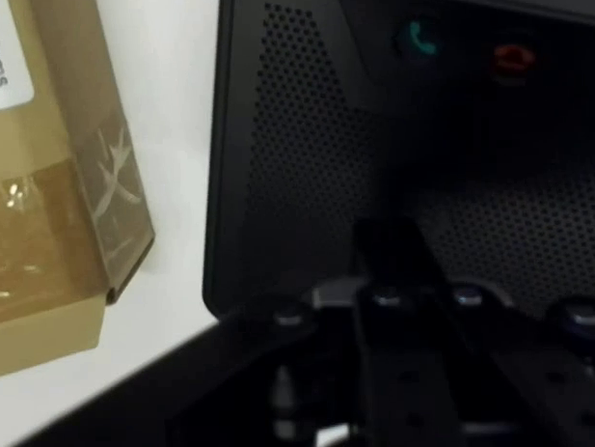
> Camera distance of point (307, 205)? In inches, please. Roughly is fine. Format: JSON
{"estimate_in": 7}
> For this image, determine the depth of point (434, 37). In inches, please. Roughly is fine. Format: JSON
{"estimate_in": 6}
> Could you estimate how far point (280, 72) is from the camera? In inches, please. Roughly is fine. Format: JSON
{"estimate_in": 7}
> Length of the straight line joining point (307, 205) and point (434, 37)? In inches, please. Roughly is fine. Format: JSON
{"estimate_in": 2}
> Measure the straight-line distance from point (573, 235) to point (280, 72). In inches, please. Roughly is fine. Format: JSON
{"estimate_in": 3}
